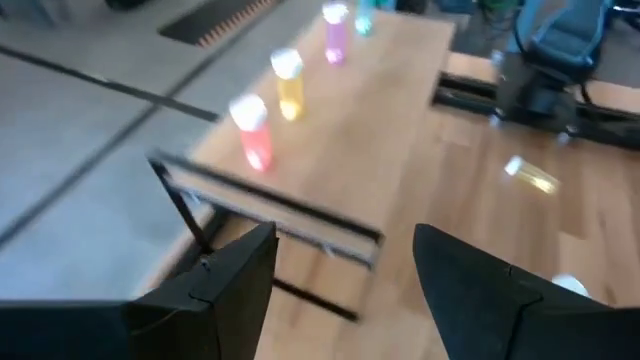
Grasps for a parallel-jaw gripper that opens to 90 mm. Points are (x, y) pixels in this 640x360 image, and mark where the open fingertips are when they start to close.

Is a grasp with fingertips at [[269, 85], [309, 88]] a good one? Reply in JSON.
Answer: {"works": true}

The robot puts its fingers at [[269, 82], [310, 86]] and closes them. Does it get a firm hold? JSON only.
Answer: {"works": true}

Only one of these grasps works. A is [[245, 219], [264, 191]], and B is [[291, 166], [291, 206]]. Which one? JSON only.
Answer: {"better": "A", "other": "finger_hits_object"}

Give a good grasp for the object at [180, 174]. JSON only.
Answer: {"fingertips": [[211, 212], [240, 175]]}

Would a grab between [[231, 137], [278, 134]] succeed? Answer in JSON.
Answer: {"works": true}

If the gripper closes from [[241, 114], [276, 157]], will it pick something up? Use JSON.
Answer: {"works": true}

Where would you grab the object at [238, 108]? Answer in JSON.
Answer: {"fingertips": [[227, 142], [282, 130]]}

